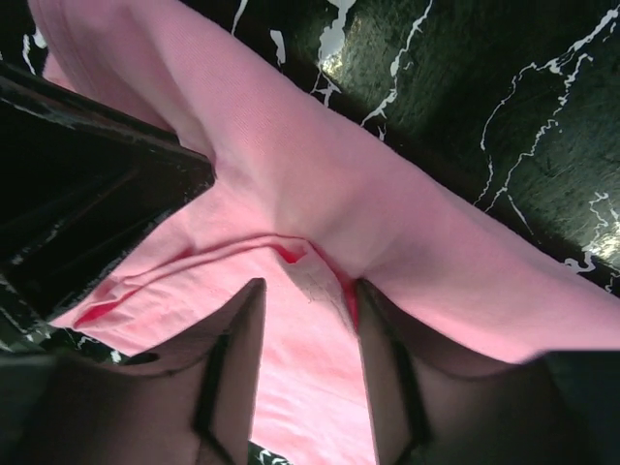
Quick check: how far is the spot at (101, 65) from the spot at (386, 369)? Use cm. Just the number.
14.3
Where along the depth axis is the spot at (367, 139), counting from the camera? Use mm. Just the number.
130
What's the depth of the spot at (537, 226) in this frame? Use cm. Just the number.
13.1
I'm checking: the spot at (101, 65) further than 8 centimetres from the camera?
yes
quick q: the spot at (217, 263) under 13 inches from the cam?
yes
